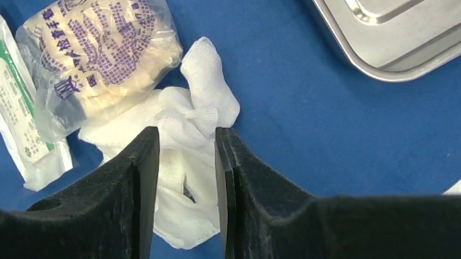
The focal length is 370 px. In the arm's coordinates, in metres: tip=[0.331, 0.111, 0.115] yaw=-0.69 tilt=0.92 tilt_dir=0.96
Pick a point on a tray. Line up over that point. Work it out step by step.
Tray: pixel (398, 27)
Going straight down, the gripper lands at: (196, 126)
Error right in the picture ≈ 0.127 m
Error up in the picture ≈ 0.061 m
Picture right, in the arm's axes = (cos(yaw), sin(yaw)) = (cos(-0.69), sin(-0.69)) = (0.771, -0.637)
Picture up, in the arm's axes = (-sin(yaw), cos(yaw)) = (0.637, 0.771)
Move = error right * picture right + error up * picture up = 0.127 * (0.771, -0.637) + 0.061 * (0.637, 0.771) = (0.137, -0.034) m
Goal = tip + move = (0.331, 0.111) + (0.137, -0.034) = (0.468, 0.077) m
Distance to move = sqrt(0.137^2 + (-0.034)^2) = 0.141 m
Lined up already (within 0.02 m)? 0.141 >= 0.02, so no
